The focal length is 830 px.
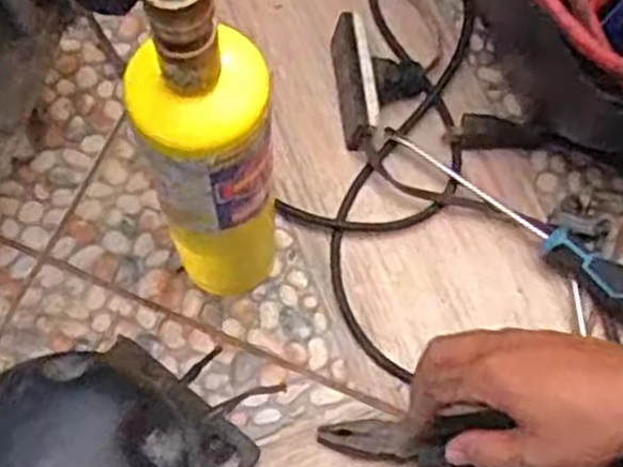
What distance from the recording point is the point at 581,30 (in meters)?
0.487

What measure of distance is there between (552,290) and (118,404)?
34.4 cm

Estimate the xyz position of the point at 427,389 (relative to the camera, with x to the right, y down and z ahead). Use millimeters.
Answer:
(71, 95, 505)

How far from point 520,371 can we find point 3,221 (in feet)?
1.353

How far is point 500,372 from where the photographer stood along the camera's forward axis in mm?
467

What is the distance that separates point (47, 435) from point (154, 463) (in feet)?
0.195

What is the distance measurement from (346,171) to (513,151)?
0.134 metres

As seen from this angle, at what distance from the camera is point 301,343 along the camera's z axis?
24.23 inches

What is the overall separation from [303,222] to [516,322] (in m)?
0.177

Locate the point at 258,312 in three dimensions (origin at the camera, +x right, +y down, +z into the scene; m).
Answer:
(-0.040, 0.060, 0.622)

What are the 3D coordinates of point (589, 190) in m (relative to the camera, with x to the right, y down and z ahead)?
(0.217, -0.034, 0.661)

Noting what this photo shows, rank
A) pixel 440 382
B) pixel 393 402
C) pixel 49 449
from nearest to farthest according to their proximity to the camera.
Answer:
pixel 49 449 → pixel 440 382 → pixel 393 402

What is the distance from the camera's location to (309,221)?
0.637m

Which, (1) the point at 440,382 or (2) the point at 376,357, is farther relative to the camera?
(2) the point at 376,357

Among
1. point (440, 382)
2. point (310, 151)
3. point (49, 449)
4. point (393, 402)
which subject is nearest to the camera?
point (49, 449)

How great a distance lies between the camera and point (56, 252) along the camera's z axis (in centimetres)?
63.6

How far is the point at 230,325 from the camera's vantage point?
0.618 meters

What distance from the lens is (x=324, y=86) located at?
26.92 inches

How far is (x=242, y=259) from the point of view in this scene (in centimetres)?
60.7

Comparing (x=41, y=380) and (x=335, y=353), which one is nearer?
(x=41, y=380)

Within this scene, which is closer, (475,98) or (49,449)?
(49,449)

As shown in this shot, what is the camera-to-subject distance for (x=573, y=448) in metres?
0.450

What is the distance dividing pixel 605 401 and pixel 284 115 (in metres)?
0.353
